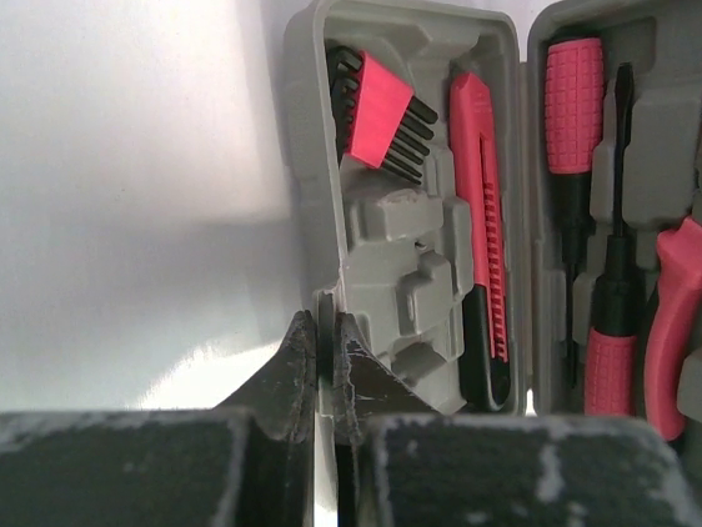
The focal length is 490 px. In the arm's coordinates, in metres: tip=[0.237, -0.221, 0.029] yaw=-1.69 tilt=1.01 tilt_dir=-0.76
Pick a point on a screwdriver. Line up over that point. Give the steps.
Screwdriver: at (572, 98)
Where the gripper would land: (284, 316)
Gap right in the picture: about 0.104 m
Gap up in the picture: about 0.078 m
Picture right, in the arm's axes = (cos(yaw), sin(yaw)) = (cos(-1.69), sin(-1.69)) = (-0.119, -0.993)
Picture up, in the arm's axes = (-sin(yaw), cos(yaw)) = (0.993, -0.119)
Move = gap right * picture right + gap up * picture up = 0.104 * (-0.119, -0.993) + 0.078 * (0.993, -0.119) = (0.065, -0.113) m
Target = tip + move = (0.237, -0.221) + (0.065, -0.113) = (0.302, -0.334) m
Distance to move = sqrt(0.065^2 + (-0.113)^2) = 0.130 m
Lined up to begin with (within 0.02 m)? 0.130 >= 0.02, so no
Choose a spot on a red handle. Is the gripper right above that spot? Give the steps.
Red handle: at (608, 365)
Where the gripper would land: (284, 316)
Gap right in the picture: about 0.112 m
Gap up in the picture: about -0.029 m
Picture right, in the arm's axes = (cos(yaw), sin(yaw)) = (cos(-1.69), sin(-1.69)) = (-0.119, -0.993)
Picture up, in the arm's axes = (-sin(yaw), cos(yaw)) = (0.993, -0.119)
Move = gap right * picture right + gap up * picture up = 0.112 * (-0.119, -0.993) + (-0.029) * (0.993, -0.119) = (-0.042, -0.108) m
Target = tip + move = (0.237, -0.221) + (-0.042, -0.108) = (0.195, -0.329) m
Distance to move = sqrt((-0.042)^2 + (-0.108)^2) = 0.116 m
Lined up (within 0.02 m)? 0.116 >= 0.02, so no
